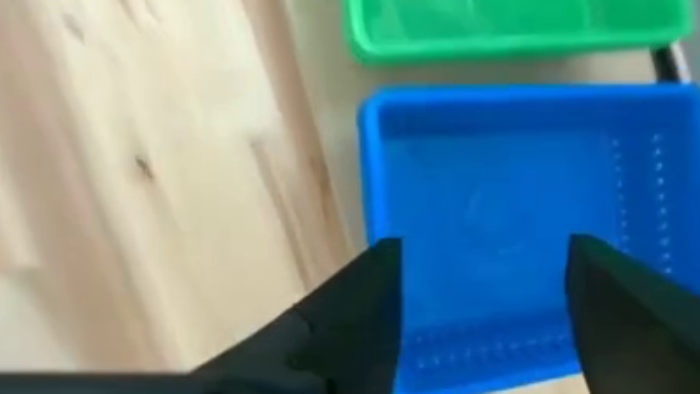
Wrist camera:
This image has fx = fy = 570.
(1) Can you tell how far the blue baskets at pixel [531, 179] is from the camera (inches)? A rough figure will do. Leave out the unit.
Solution: 11
(2) i need the depth for point [497, 56]
I need it in inches. A rough figure will do. Leave out the unit.
Solution: 8
(3) Less than 5 inches between the lens and point [2, 298]? True or false?
Solution: false
